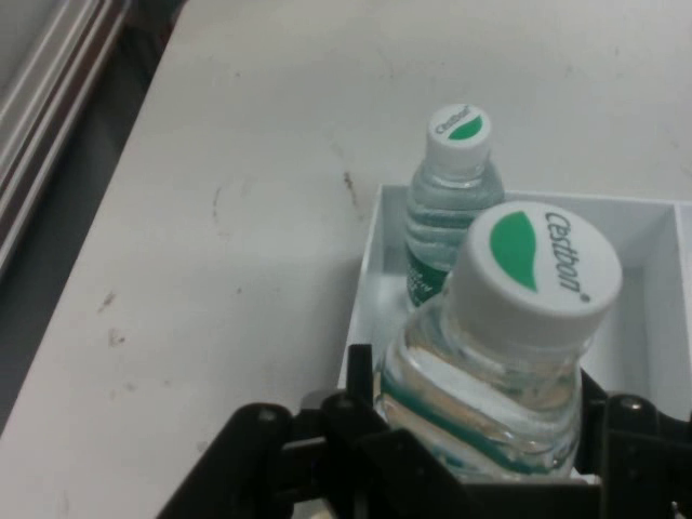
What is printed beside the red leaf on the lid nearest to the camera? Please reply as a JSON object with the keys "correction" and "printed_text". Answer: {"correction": "The leaf is green, not red.", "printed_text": "Cestbon"}
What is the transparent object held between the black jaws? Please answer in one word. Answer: Bottle
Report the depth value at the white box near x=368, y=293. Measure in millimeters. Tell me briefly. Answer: From the lens, the white box near x=368, y=293 is about 423 mm away.
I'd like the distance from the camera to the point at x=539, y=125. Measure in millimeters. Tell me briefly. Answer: From the viewpoint of this photo, the point at x=539, y=125 is 566 mm away.
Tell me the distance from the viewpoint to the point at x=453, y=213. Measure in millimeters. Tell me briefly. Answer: In this image, the depth of the point at x=453, y=213 is roughly 350 mm.
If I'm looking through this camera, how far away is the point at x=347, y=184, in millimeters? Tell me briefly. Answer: The z-distance from the camera to the point at x=347, y=184 is 552 mm.
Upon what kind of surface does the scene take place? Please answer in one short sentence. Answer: The scene takes place on a white surface with some dark scuff marks.
